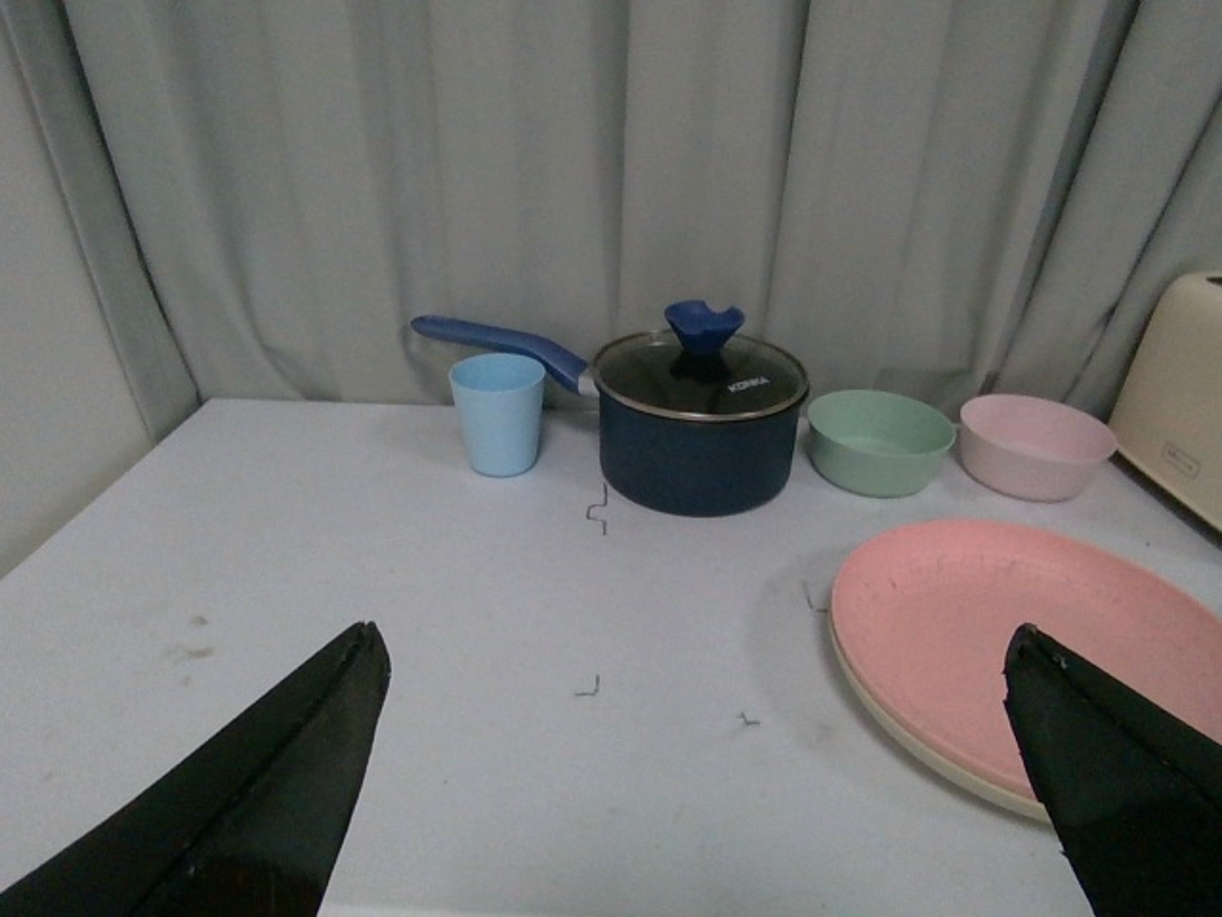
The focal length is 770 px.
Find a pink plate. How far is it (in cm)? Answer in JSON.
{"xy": [930, 597], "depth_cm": 49.8}
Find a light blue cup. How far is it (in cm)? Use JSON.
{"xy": [499, 386], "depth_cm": 63.9}
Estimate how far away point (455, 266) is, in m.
0.635
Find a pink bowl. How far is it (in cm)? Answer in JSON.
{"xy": [1058, 434], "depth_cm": 66.5}
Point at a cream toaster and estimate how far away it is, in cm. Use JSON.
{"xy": [1165, 421], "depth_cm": 61.1}
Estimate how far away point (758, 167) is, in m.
0.585
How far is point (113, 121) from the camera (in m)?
0.574
